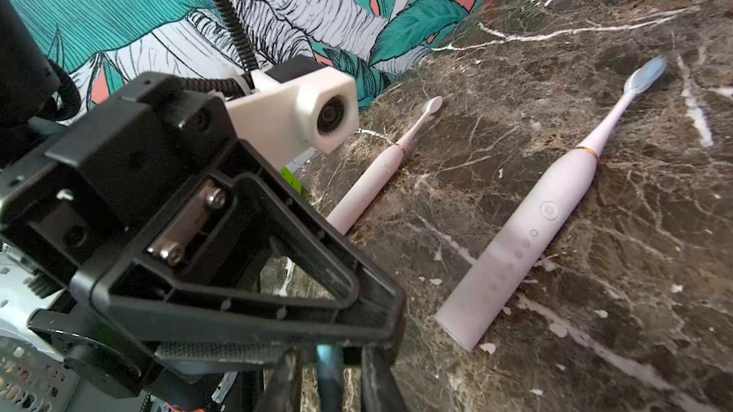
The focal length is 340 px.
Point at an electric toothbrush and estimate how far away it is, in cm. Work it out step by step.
Position in the image: (486, 289)
Endpoints: (451, 336), (652, 59)
Span in the image = √((652 − 451)² + (336 − 59)²) = 342 px
True span ≈ 20.6 cm
Distance from the camera = focal length × true span ÷ span in the image = 340 × 20.6 ÷ 342 = 20.5 cm
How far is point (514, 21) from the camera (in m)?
0.403
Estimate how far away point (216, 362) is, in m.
0.106
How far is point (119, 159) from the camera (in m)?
0.097
